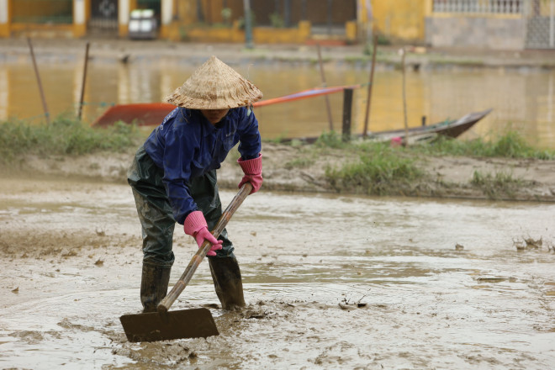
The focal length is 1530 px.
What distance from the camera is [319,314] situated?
817cm

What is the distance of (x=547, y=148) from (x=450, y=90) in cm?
1723

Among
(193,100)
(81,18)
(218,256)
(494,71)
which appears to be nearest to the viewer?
(193,100)

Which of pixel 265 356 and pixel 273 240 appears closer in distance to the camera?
pixel 265 356

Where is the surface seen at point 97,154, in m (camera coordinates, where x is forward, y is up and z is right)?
(15.66, 0.31, -1.83)

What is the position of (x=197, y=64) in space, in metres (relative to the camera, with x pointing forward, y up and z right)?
(45.91, 3.61, -2.41)

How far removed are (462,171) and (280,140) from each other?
3347 mm

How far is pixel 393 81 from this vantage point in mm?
38531

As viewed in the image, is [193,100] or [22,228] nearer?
[193,100]

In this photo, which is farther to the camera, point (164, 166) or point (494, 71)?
point (494, 71)

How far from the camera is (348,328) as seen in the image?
7.76 m

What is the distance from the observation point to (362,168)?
1432 cm

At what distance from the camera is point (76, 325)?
791 cm

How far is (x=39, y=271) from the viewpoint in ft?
31.1

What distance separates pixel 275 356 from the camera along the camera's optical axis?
7.11 m

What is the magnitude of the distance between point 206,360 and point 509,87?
29244 mm

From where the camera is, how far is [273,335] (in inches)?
300

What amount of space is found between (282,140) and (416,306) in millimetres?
9381

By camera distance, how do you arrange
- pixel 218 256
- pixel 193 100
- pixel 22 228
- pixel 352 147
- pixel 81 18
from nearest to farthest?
pixel 193 100 < pixel 218 256 < pixel 22 228 < pixel 352 147 < pixel 81 18

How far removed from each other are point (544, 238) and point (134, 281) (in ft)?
11.2

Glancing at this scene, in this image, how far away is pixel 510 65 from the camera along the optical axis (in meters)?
42.9

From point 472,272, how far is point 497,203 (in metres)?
4.07

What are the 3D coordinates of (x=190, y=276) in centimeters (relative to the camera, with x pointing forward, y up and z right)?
(697, -42, -40)
